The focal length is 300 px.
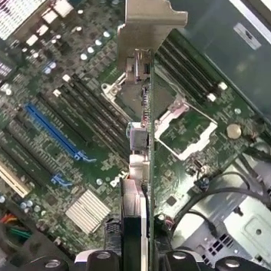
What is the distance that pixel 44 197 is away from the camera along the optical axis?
388mm

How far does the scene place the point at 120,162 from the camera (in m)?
0.40

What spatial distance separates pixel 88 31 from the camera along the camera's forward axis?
15.45 inches

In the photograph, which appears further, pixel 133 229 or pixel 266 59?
pixel 266 59

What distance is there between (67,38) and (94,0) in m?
0.06

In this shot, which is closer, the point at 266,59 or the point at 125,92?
the point at 266,59

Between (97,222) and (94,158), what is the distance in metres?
0.08

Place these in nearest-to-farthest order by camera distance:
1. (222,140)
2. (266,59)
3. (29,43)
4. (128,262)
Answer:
1. (128,262)
2. (266,59)
3. (29,43)
4. (222,140)

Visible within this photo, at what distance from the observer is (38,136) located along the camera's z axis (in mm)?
387

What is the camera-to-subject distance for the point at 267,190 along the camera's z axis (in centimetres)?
41.6

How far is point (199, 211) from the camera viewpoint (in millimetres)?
415

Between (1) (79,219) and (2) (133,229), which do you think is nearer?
(2) (133,229)

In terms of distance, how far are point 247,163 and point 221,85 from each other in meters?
0.12

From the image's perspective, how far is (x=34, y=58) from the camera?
387 mm

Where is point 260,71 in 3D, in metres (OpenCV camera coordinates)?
(0.129, -0.066, 0.318)

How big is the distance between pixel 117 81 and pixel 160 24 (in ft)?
0.88

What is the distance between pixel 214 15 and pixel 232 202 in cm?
24.1

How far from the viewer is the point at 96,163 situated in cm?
39.2

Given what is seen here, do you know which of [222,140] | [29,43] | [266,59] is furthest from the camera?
[222,140]

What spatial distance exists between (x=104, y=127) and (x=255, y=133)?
0.657 ft

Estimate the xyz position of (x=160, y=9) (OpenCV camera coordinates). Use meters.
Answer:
(0.010, -0.051, 0.123)

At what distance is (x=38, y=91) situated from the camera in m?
0.39

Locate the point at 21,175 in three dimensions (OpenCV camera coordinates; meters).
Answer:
(-0.149, 0.052, 0.386)
